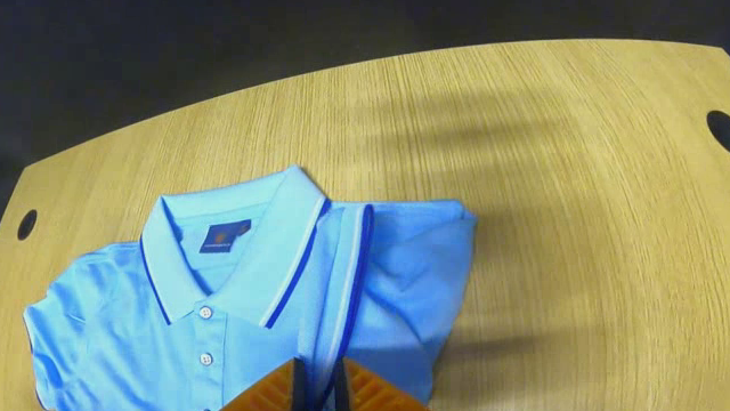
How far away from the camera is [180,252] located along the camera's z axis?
0.834ft

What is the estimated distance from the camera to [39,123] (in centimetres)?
32.1

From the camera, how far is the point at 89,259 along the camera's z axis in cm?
26.3

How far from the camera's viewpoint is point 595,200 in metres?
0.213

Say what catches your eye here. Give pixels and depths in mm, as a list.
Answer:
- sleeve [413, 280]: 208 mm
- shirt [145, 336]: 221 mm

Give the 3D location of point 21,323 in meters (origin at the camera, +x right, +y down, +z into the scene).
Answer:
(-0.401, 0.164, 0.269)

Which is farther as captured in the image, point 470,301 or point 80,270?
point 80,270

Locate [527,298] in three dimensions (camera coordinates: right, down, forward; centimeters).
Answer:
(9.8, 6.1, 19.6)

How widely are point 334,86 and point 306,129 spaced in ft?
0.194

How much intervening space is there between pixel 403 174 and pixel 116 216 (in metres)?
0.284

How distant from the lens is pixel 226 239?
255 mm

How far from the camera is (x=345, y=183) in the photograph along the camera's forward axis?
0.266 m

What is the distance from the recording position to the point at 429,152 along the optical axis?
262 millimetres

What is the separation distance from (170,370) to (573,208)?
0.996 ft

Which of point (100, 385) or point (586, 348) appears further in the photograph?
point (100, 385)

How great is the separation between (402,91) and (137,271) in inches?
10.94

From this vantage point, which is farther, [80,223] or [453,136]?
[80,223]

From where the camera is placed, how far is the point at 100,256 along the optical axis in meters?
0.263
